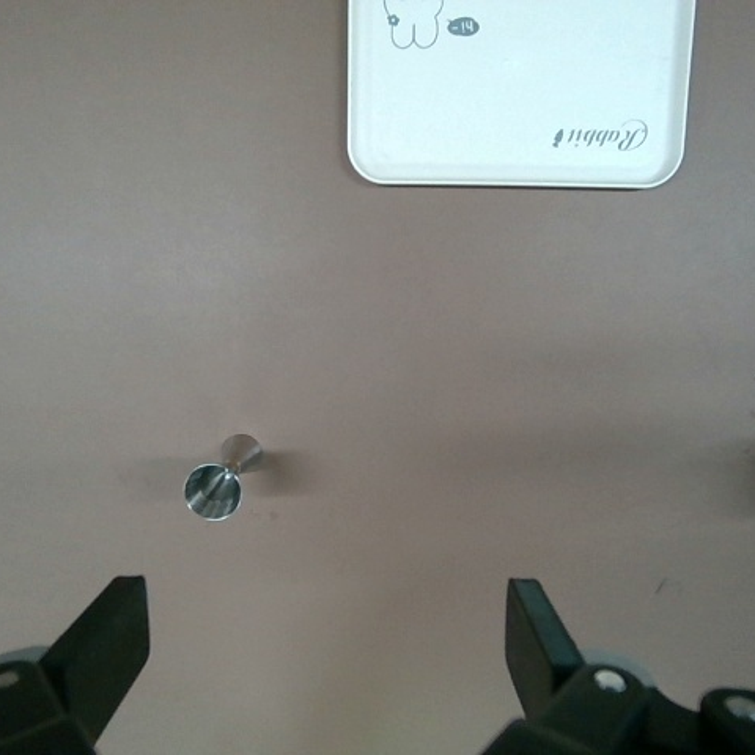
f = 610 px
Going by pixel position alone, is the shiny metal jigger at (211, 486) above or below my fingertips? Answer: above
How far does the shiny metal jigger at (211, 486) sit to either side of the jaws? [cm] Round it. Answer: left 12 centimeters
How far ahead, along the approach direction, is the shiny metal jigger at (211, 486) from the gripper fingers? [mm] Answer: about 335 millimeters
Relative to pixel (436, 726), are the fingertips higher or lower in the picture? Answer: higher
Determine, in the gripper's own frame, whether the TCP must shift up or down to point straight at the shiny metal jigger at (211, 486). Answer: down
